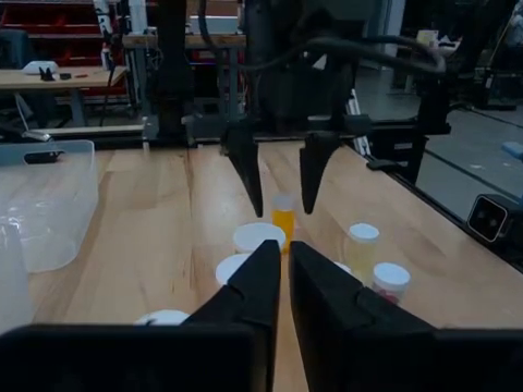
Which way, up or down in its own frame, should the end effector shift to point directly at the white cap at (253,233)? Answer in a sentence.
For pointing at the white cap at (253,233), the required vertical shift in the gripper's own frame is down.
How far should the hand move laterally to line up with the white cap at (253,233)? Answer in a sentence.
The arm's lateral step to align the jaws with the white cap at (253,233) is 1.5cm left.
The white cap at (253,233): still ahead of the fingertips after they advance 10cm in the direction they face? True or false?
true
